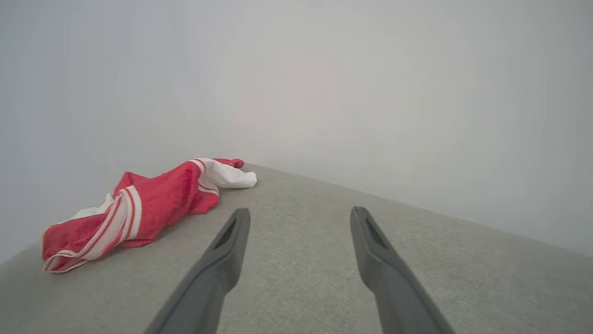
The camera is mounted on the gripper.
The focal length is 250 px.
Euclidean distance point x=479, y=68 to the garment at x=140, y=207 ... 0.505 m
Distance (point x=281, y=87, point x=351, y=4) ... 0.223 m
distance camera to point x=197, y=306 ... 0.064 m
